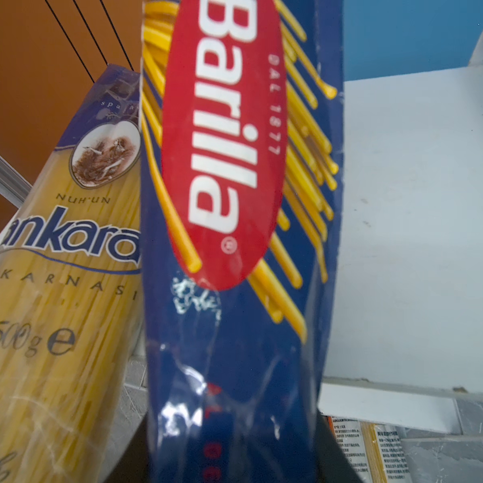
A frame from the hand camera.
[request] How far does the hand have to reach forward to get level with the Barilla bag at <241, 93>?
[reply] 1.0 cm
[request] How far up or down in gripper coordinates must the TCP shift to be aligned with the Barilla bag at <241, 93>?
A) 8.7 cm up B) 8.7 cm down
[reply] A) 8.7 cm up
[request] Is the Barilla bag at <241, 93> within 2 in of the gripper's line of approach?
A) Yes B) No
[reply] B) No
